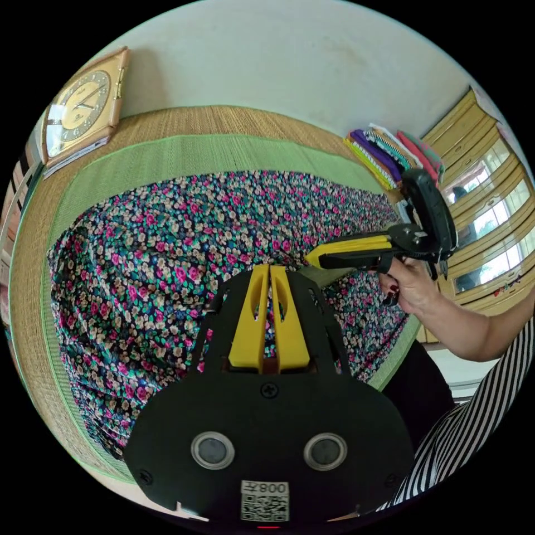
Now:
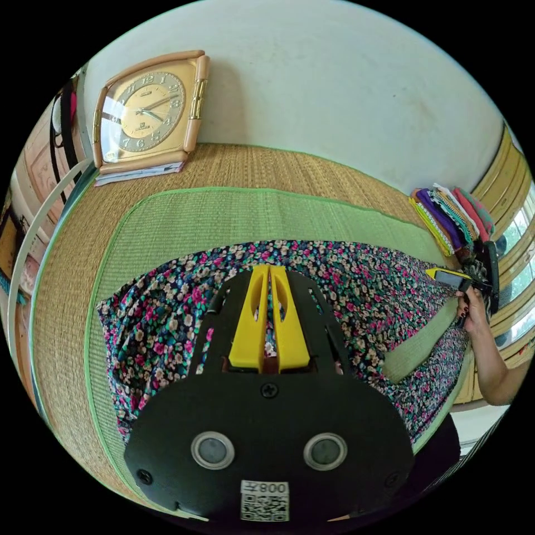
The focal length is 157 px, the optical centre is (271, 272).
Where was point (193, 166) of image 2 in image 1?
[117, 136]
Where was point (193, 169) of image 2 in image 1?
[117, 138]
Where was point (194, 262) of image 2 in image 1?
[109, 204]
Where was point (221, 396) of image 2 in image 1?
on the gripper
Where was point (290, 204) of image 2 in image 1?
[194, 143]
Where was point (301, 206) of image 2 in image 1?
[206, 143]
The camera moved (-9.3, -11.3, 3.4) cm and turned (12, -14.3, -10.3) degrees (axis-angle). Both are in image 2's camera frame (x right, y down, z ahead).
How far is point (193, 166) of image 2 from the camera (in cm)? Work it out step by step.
Match in image 1: (117, 136)
Lens distortion: too large to triangulate
Estimated depth: about 34.3 cm
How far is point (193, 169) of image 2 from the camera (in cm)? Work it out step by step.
Match in image 1: (117, 138)
Lens distortion: too large to triangulate
Estimated depth: about 33.6 cm
